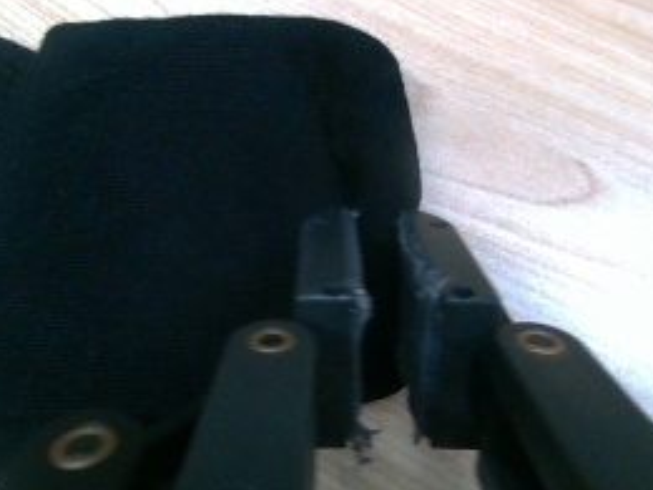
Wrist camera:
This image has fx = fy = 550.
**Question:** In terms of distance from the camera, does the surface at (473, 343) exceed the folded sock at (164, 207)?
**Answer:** no

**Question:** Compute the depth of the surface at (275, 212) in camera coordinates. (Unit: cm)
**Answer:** about 9.8 cm

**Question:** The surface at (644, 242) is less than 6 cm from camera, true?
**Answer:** no

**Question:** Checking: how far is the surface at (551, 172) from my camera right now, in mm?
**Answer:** about 121 mm

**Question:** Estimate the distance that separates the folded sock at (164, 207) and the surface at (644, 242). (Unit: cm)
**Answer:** about 9.8 cm

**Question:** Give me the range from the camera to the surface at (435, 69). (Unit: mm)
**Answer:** about 128 mm

